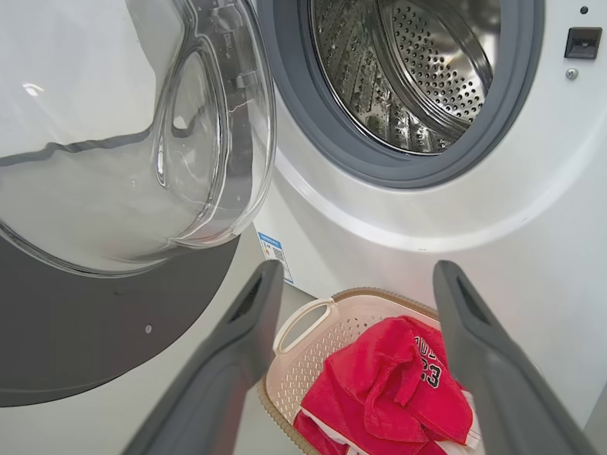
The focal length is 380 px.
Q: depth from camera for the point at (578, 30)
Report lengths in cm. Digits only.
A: 24.7
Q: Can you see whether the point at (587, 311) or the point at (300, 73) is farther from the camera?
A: point at (300, 73)
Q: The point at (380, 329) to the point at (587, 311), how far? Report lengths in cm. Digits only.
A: 21.7
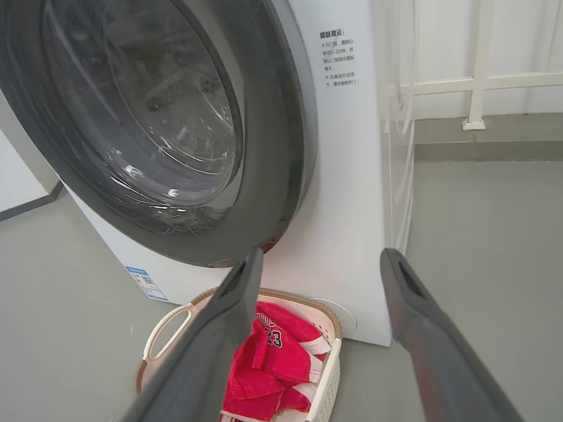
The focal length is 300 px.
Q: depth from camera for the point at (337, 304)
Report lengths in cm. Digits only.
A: 47.2
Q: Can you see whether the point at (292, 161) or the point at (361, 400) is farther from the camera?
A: point at (361, 400)
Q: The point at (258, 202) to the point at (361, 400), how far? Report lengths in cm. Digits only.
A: 36.1
